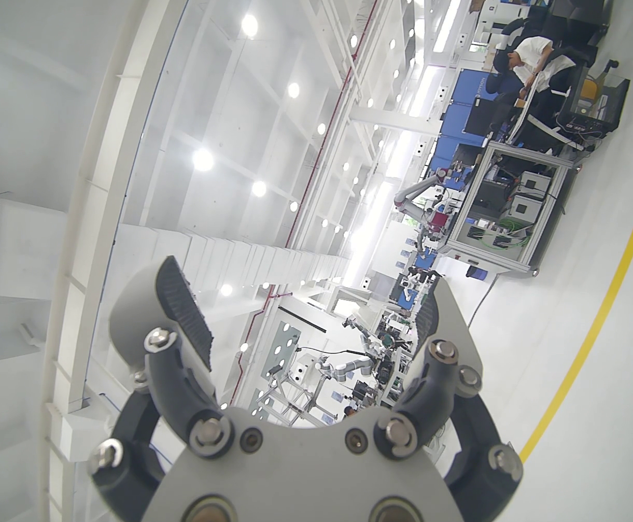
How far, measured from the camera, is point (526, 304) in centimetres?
244.5

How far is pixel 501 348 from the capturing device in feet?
8.403

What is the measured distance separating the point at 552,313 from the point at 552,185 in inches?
54.01

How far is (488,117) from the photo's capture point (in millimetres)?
2615

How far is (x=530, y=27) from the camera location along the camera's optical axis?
2.797m

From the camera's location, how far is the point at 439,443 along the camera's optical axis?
286.7 centimetres

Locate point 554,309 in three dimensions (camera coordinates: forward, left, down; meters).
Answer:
(1.942, -1.926, 0.391)

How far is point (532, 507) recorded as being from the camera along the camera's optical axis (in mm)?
1216

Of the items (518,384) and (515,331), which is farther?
(515,331)

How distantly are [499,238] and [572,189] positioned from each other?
2.594 ft

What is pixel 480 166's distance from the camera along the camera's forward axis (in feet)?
9.101

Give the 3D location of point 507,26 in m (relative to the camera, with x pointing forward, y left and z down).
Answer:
(3.050, -2.537, -3.112)

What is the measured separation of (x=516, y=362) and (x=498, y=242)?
123.3cm

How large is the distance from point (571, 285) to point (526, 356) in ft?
2.236

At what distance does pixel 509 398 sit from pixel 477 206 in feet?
7.007

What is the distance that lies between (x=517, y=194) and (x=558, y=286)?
1.074 m

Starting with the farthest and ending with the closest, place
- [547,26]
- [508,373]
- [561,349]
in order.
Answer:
[547,26], [508,373], [561,349]

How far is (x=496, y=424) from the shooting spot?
2.010 m

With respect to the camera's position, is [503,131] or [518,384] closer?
[518,384]

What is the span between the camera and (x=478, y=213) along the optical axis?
9.976ft

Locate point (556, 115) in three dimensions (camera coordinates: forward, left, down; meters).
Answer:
(2.323, -2.359, -1.436)

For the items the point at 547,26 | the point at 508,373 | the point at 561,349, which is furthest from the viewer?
the point at 547,26

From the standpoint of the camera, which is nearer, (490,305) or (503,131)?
(503,131)
